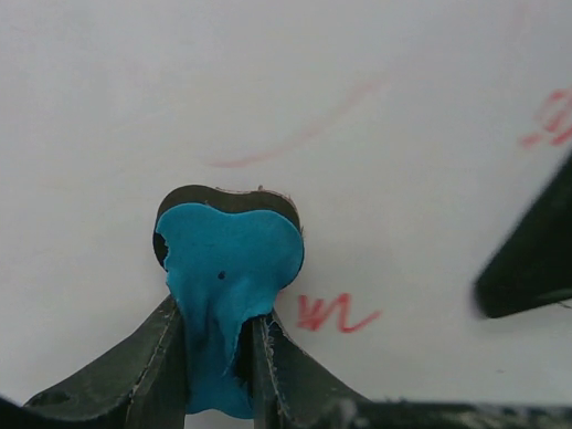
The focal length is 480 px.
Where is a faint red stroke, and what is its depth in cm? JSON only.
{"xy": [302, 132], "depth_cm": 13.4}
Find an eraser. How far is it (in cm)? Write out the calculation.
Position in the image: (229, 259)
Opposite edges: (213, 409), (232, 213)
Apparent span = sqrt((232 - 213)^2 + (409 - 213)^2) = 197 px
Real span ≈ 5.3 cm
Distance = focal length * real span / apparent span = 480 * 5.3 / 197 = 12.9 cm
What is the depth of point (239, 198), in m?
0.124
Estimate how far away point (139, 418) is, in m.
0.074
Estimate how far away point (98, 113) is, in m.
0.132
